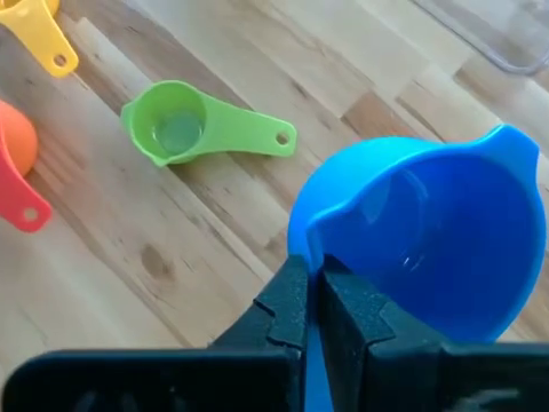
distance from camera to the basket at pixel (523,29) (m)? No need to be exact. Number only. 0.31
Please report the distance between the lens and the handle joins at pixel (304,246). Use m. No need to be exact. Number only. 0.10
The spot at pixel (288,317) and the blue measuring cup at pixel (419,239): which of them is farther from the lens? blue measuring cup at pixel (419,239)
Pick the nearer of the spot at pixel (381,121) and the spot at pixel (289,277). spot at pixel (289,277)
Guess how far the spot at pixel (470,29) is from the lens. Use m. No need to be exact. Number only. 0.32
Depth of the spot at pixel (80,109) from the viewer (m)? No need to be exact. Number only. 0.34
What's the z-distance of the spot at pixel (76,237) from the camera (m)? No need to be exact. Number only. 0.33
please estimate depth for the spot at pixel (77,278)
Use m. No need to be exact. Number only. 0.32
